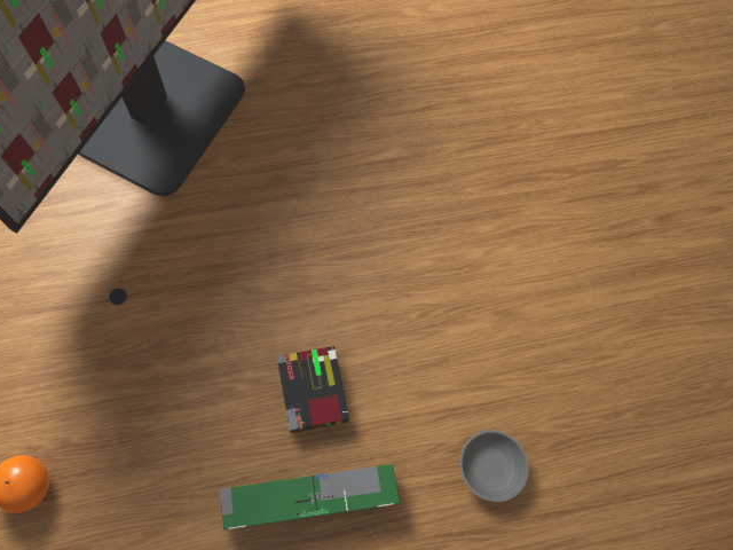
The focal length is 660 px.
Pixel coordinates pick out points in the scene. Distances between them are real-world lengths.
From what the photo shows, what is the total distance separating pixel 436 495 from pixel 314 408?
17.9cm

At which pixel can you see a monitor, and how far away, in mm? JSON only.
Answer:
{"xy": [39, 89], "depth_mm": 662}

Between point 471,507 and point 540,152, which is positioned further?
point 540,152

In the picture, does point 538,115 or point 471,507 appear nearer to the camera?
point 471,507

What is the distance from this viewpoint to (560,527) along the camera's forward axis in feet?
2.617

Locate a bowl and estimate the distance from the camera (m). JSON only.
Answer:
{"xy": [494, 465], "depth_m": 0.811}

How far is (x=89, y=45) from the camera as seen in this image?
2.312 feet

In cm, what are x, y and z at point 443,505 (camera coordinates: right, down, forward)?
(9.1, 27.3, 79.4)

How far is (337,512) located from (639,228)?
56.0 centimetres

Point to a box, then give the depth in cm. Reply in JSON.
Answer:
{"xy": [308, 496], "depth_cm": 74.7}

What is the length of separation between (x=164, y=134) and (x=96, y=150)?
0.312ft

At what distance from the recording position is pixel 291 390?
2.606 ft

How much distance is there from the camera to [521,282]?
899 mm

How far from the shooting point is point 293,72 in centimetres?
98.2

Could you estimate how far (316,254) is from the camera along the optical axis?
88.7cm

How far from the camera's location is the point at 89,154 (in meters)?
0.899

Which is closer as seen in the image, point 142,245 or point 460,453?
point 460,453

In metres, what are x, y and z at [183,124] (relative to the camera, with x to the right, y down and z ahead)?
(-0.259, -0.213, 0.927)

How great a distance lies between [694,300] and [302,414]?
0.540 meters

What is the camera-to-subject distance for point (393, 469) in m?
0.766
